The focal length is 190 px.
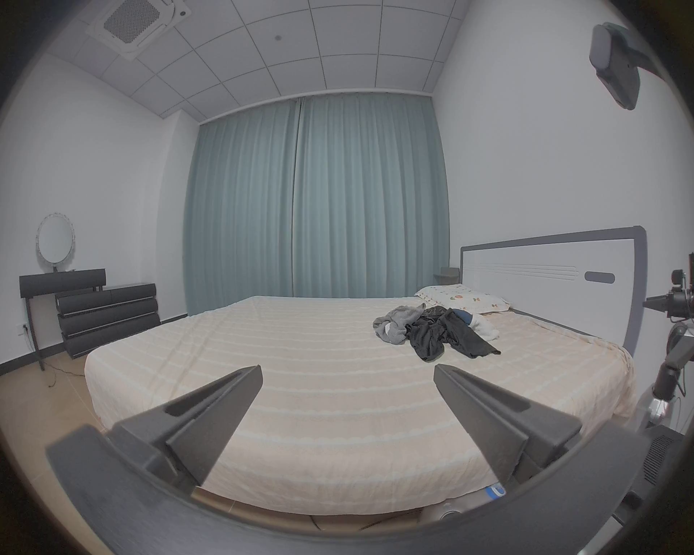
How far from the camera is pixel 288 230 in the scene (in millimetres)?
1946

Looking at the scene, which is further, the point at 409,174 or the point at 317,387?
the point at 409,174

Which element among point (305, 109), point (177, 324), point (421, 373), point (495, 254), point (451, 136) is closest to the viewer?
point (421, 373)

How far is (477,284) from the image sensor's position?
1324mm

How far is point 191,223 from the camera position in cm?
201.0

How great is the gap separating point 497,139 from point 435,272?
1.39 meters

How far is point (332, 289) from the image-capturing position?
1970mm

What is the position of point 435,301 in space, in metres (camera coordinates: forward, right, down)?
(1.249, 0.626, 0.171)

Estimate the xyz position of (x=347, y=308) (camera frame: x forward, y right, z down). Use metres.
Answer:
(1.261, 0.005, 0.215)

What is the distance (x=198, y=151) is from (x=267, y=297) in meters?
2.46

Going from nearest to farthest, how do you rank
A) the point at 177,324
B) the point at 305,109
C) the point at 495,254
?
1. the point at 177,324
2. the point at 495,254
3. the point at 305,109

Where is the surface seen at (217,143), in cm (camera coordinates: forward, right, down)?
(191.3, -178.0, -183.2)

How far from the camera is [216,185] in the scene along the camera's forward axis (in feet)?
6.41

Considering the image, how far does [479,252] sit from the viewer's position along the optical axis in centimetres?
129.6

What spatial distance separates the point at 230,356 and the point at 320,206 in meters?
1.72

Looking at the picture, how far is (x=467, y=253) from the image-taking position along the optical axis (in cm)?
146.7

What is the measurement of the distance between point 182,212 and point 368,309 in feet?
8.88

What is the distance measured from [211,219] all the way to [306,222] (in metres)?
1.28

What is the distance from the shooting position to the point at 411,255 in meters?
1.92

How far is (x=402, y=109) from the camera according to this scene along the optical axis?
1770 millimetres

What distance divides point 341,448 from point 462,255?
5.773 ft

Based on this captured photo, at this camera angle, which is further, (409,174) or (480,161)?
(409,174)

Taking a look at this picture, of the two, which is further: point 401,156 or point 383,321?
point 401,156
